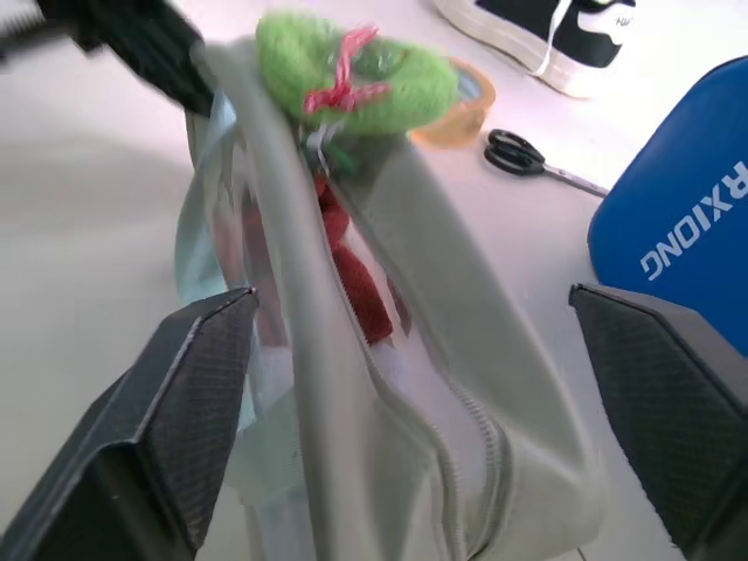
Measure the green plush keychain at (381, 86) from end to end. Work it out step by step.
Real size ≈ 7.1 cm
Endpoints: (260, 62), (454, 101)
Size in pixels = √((454 - 260)² + (101 - 62)²) = 198 px
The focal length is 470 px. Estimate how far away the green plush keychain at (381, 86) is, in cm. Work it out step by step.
Depth = focal length × real size / size in pixels = 470 × 7.1 / 198 = 16.9 cm
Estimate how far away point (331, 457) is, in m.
0.094
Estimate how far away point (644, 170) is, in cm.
33.3
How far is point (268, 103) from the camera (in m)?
0.159
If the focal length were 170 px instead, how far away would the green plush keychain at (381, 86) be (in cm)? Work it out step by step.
Depth = focal length × real size / size in pixels = 170 × 7.1 / 198 = 6.1 cm
